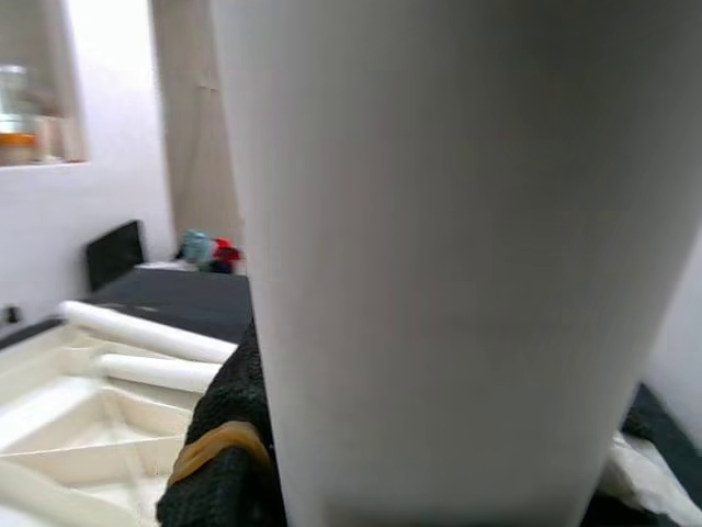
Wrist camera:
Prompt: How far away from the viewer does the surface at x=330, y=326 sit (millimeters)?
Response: 63 mm.

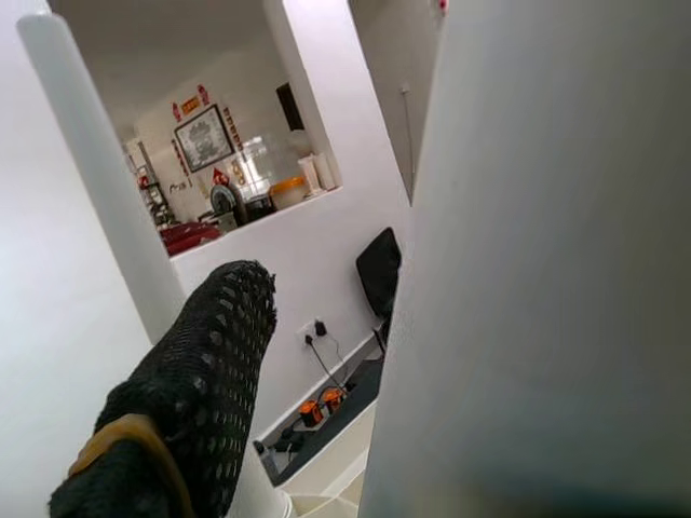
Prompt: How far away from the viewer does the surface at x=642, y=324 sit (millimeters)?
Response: 53 mm.

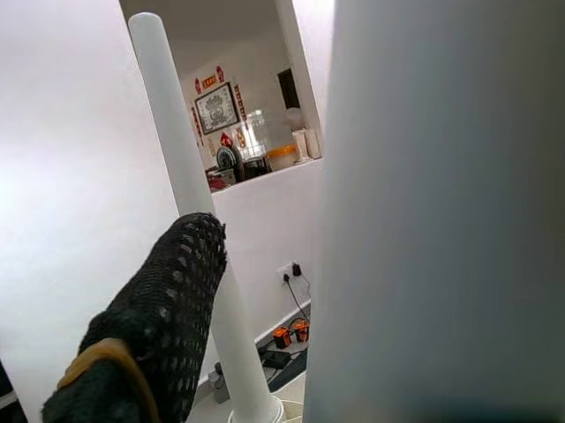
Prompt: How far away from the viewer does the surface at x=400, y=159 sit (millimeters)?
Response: 85 mm.

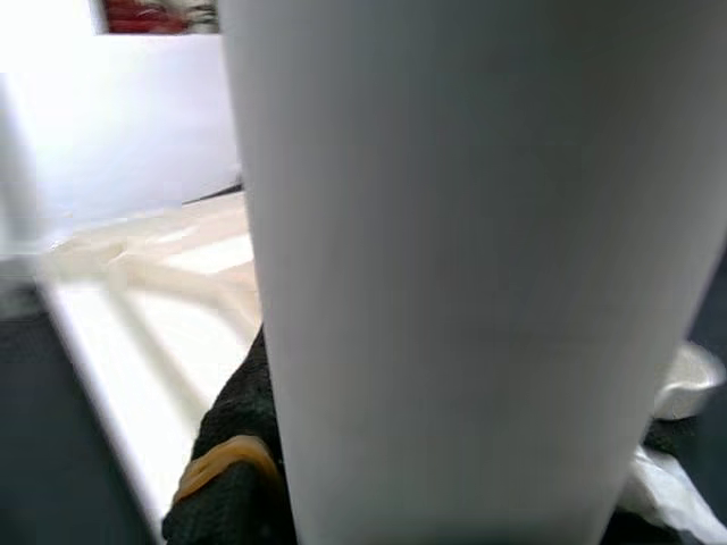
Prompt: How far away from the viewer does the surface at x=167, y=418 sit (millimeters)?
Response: 295 mm.

